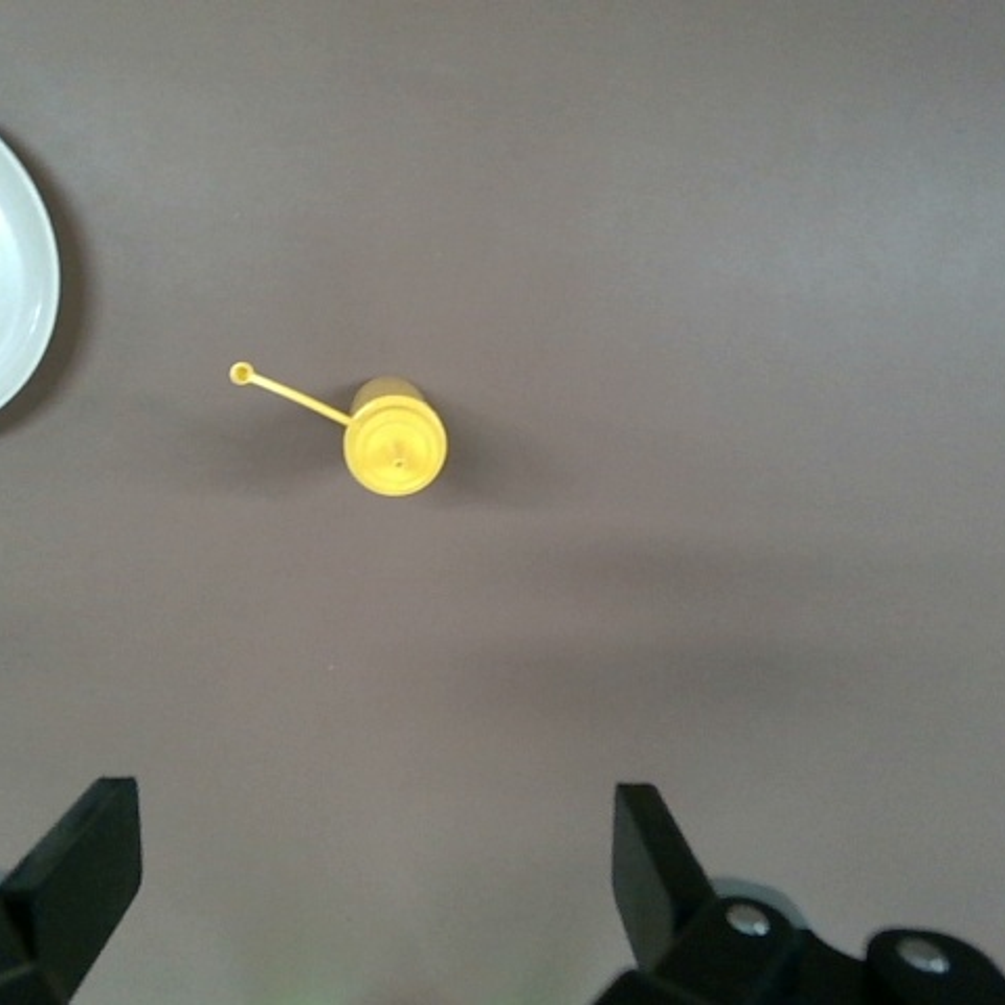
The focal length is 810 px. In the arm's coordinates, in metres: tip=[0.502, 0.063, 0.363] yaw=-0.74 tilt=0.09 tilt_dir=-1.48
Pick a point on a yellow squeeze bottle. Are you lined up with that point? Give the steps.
Yellow squeeze bottle: pixel (394, 442)
Spot straight below the gripper: (374, 497)
Offset right in the image ≈ 0.009 m
Offset up in the image ≈ 0.051 m
Image right, in the arm's axes = (cos(yaw), sin(yaw)) = (cos(-0.74), sin(-0.74)) = (0.738, -0.674)
Image up, in the arm's axes = (-sin(yaw), cos(yaw)) = (0.674, 0.738)
Move = offset right × image right + offset up × image up = 0.009 × (0.738, -0.674) + 0.051 × (0.674, 0.738) = (0.041, 0.032) m
New position = tip + move = (0.502, 0.063) + (0.041, 0.032) = (0.543, 0.095) m
Length of the move = √(0.041² + 0.032²) = 0.052 m
Lined up (within 0.02 m)? 0.052 ≥ 0.02, so no
